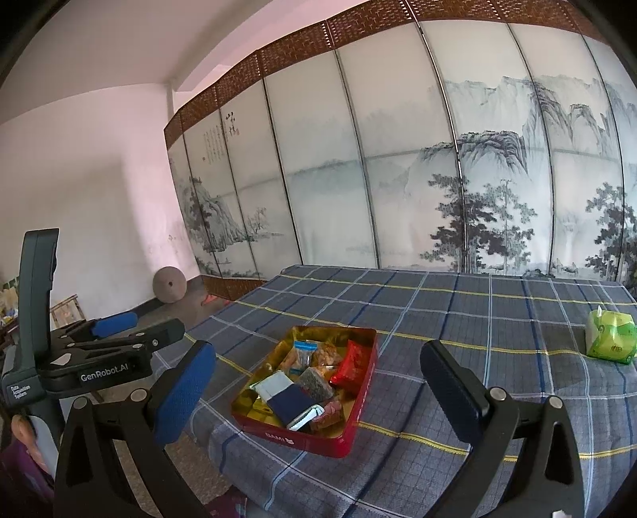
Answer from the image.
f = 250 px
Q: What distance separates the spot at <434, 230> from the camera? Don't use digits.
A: one hundred eight centimetres
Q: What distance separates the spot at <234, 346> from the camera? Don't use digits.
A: fifty-four centimetres
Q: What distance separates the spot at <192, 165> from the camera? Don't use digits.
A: one hundred eighty-one centimetres
